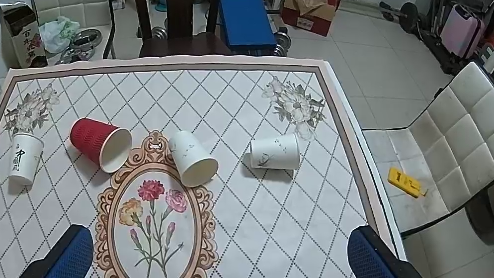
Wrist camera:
**Question:** Trading the positions of the white cup @ (x=196, y=166) and the red cup @ (x=102, y=141), which of them, the white cup @ (x=196, y=166) or the red cup @ (x=102, y=141), moves to the left? Format: JSON
**Answer:** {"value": "the white cup"}

**Question:** After trading the spots of the white cup @ (x=196, y=166) and the red cup @ (x=102, y=141), which way would the white cup @ (x=196, y=166) have moved in the picture, left or right? Format: JSON
**Answer:** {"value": "left"}

